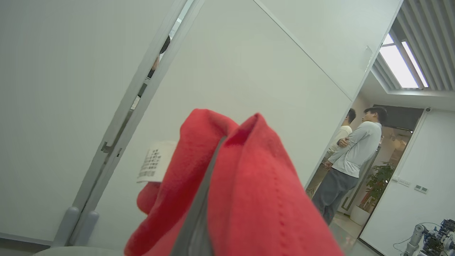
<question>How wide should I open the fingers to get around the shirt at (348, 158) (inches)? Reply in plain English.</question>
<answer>Side to side, the width of the shirt at (348, 158) is about 10.8 inches.</answer>
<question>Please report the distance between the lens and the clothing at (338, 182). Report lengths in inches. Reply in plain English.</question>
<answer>The camera is separated from the clothing at (338, 182) by 70.0 inches.</answer>
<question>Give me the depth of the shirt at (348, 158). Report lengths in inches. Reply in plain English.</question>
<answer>The depth of the shirt at (348, 158) is 69.6 inches.</answer>
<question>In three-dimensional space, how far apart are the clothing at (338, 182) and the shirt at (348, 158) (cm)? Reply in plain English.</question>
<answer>The clothing at (338, 182) and the shirt at (348, 158) sit about 26.6 centimeters from each other.</answer>
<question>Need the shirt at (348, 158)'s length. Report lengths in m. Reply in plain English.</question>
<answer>The true length of the shirt at (348, 158), not its pixel size, is 0.596 meters.</answer>
